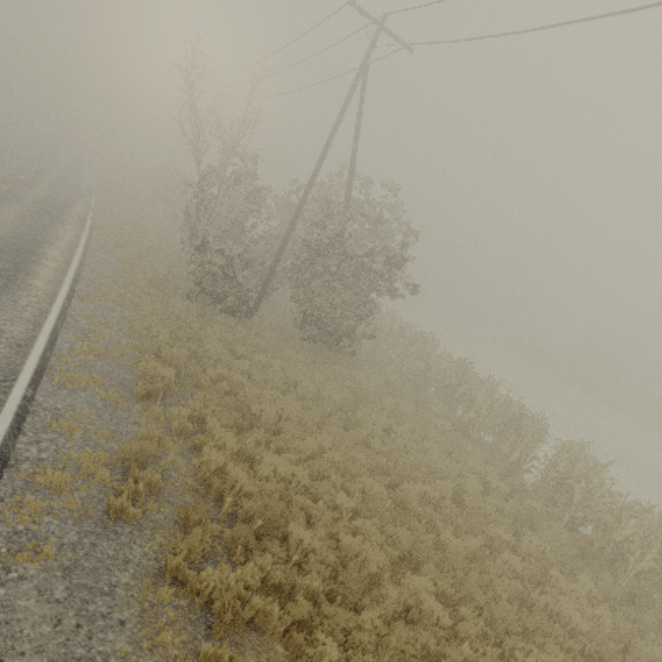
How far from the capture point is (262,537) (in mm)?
8133

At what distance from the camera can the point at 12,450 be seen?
7.83 metres

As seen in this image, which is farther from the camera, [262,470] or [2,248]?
[2,248]

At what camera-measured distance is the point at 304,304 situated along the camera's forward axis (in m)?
19.7

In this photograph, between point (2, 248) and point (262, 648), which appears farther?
point (2, 248)

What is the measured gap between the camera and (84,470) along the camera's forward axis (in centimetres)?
786

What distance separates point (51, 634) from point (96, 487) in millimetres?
2821

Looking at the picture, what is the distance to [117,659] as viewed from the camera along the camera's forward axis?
514 cm

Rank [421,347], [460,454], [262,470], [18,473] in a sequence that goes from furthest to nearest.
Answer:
1. [421,347]
2. [460,454]
3. [262,470]
4. [18,473]

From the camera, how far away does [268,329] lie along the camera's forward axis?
2024 cm

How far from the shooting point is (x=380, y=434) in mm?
14504

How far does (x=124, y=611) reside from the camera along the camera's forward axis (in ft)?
18.9

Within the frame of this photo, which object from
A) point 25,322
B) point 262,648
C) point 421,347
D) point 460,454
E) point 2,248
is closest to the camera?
point 262,648

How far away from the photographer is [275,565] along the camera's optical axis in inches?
286

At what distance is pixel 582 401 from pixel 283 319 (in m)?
33.4

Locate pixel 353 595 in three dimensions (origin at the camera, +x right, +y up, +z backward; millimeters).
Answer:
(344, -3957, -7323)

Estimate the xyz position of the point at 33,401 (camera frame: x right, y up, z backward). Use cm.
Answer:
(-522, -131, -941)

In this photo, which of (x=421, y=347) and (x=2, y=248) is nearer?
(x=2, y=248)

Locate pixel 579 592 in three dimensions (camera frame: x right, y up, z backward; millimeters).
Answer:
(4919, -5182, -9553)
